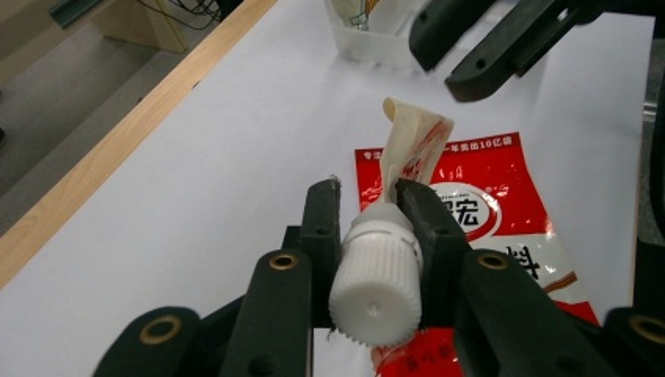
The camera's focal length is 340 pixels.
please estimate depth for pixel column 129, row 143 44.0 centimetres.
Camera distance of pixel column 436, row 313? I'd say 7.7 centimetres.
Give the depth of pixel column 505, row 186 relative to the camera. That's 30.4 centimetres.
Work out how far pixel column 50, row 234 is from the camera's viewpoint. Close to 37.6 centimetres.
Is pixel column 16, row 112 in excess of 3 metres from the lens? Nope
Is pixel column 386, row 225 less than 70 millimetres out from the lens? Nope
